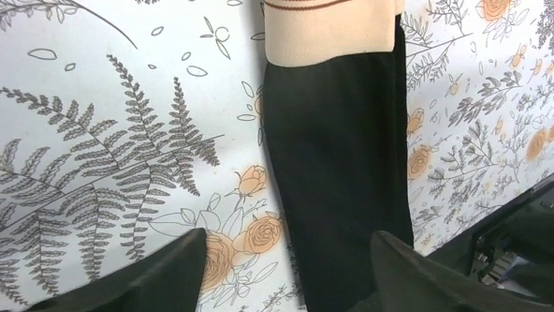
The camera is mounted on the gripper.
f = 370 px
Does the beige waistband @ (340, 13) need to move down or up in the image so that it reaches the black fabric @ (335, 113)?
Down
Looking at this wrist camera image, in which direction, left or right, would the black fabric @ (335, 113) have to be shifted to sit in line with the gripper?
Left
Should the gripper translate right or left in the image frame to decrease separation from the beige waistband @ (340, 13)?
Right
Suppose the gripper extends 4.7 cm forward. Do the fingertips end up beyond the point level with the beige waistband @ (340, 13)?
No
